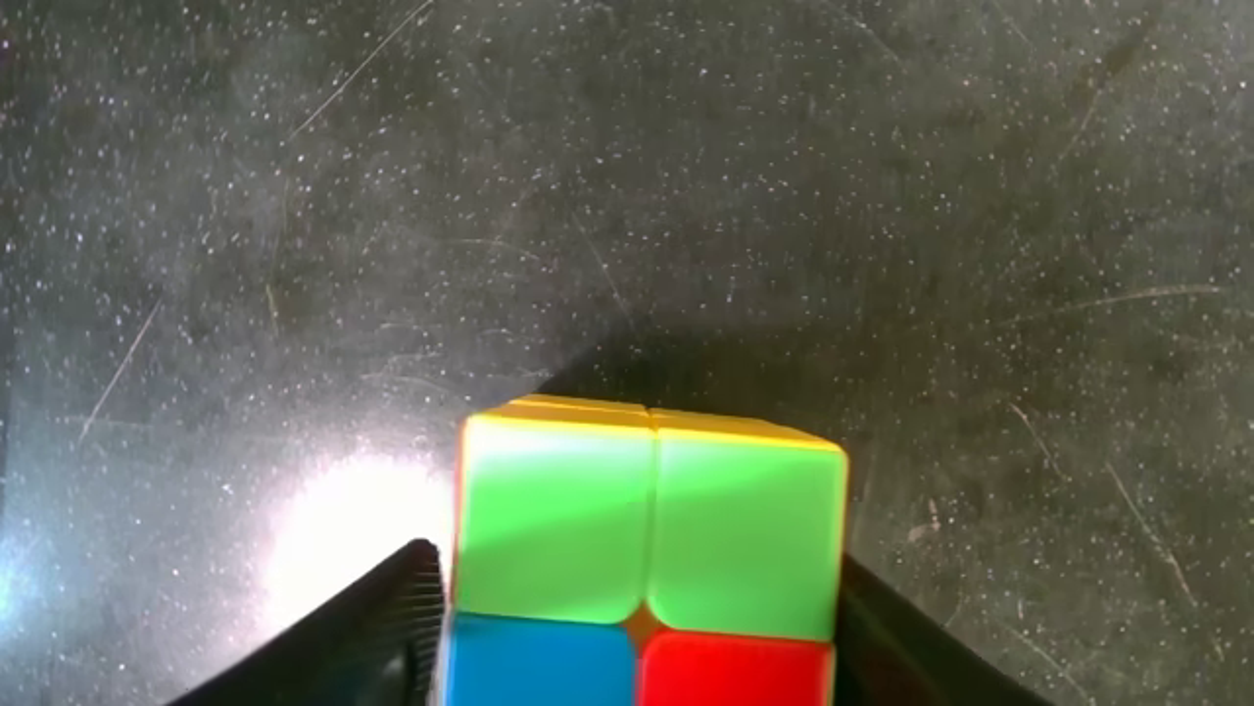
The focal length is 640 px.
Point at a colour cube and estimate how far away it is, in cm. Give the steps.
Location: (651, 518)
Edges: (455, 548), (838, 572)
Span in pixels = sqrt((838 - 455)^2 + (572 - 548)^2) = 384 px
Real span: about 4.9 cm
Distance = focal length * real span / span in pixels = 640 * 4.9 / 384 = 8.2 cm
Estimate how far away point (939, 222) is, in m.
0.13
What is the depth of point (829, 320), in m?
0.13
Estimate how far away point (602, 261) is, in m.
0.13
